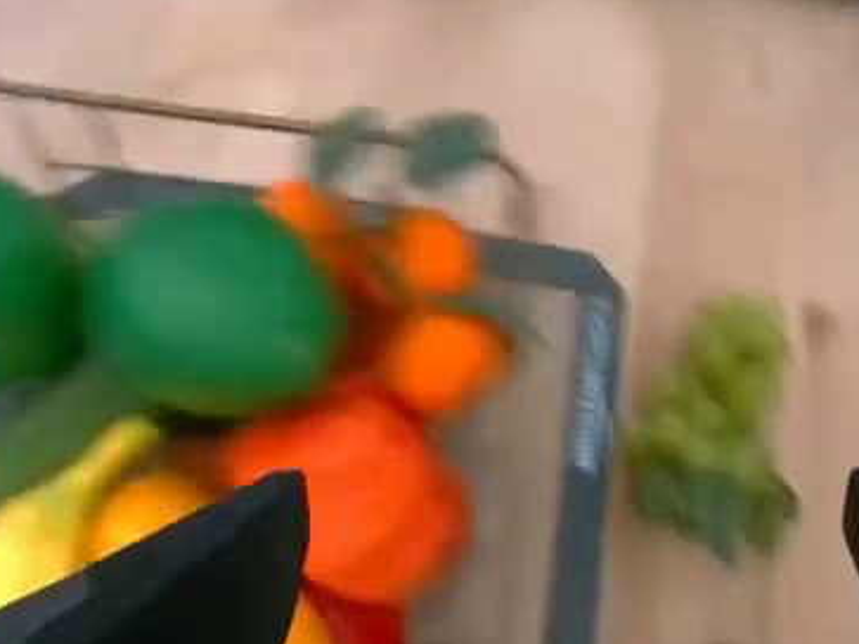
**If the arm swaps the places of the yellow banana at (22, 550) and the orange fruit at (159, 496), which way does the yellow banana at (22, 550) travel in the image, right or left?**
Right.

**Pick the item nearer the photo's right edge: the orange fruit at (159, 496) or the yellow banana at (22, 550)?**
The orange fruit.

